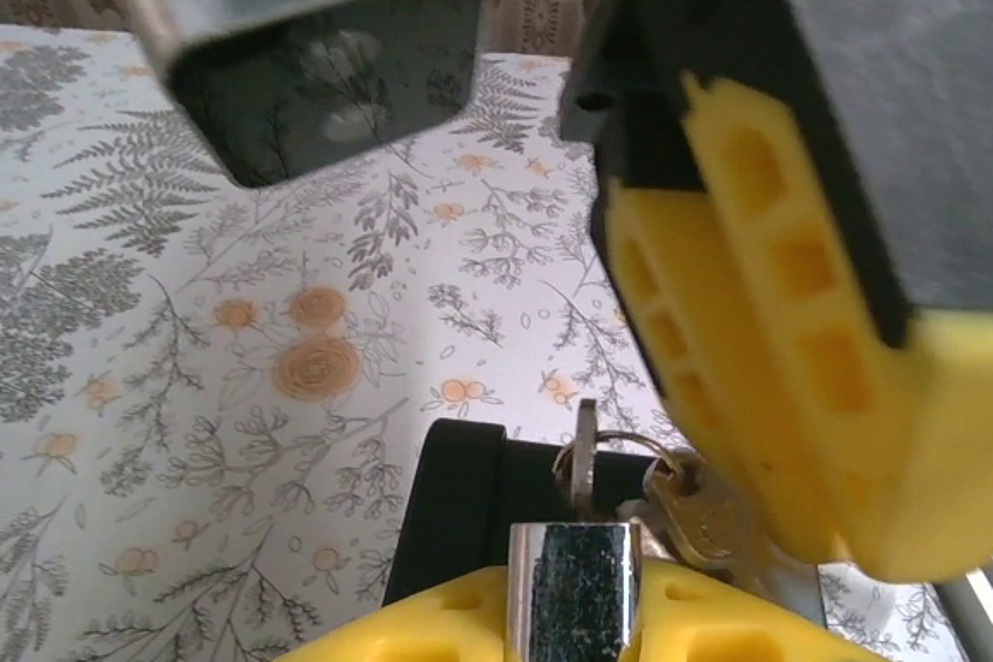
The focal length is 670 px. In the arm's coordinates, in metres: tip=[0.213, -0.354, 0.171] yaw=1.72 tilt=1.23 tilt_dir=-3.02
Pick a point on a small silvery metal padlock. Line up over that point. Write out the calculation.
Small silvery metal padlock: at (576, 618)
Where the gripper would land: (568, 596)
Error right in the picture ≈ -0.001 m
Error up in the picture ≈ -0.012 m
Picture right, in the arm's axes = (cos(yaw), sin(yaw)) = (cos(1.72), sin(1.72)) = (-0.149, 0.989)
Picture up, in the arm's axes = (-sin(yaw), cos(yaw)) = (-0.989, -0.149)
Move = error right × picture right + error up × picture up = -0.001 × (-0.149, 0.989) + (-0.012) × (-0.989, -0.149) = (0.012, 0.001) m
New position = tip + move = (0.213, -0.354) + (0.012, 0.001) = (0.225, -0.353) m
Distance to move = √(0.012² + 0.001²) = 0.012 m
Lined up before the move (within 0.02 m)? 0.012 < 0.02, so yes
